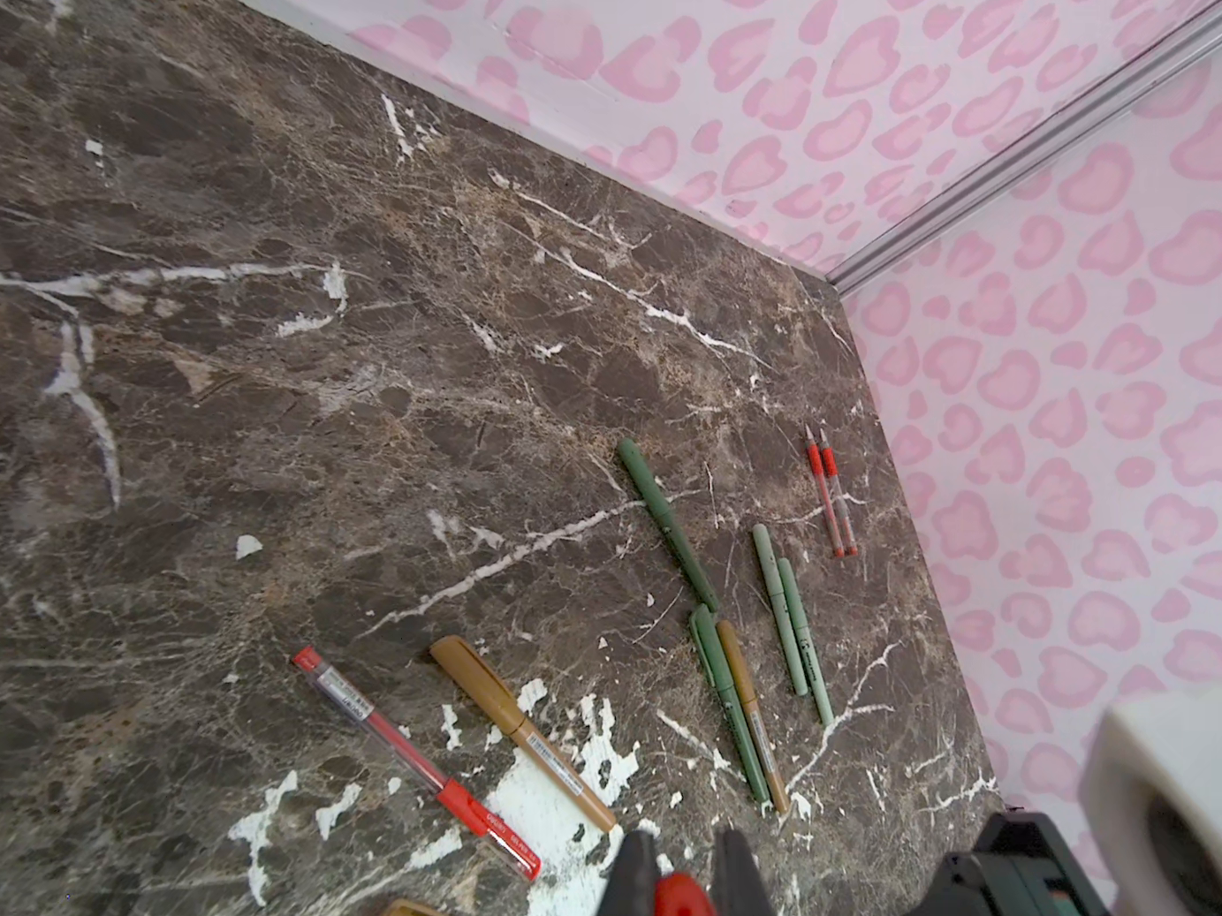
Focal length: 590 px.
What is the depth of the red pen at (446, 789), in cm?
26.3
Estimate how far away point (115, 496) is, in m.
0.23
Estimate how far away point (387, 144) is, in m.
0.37
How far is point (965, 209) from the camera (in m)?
0.77
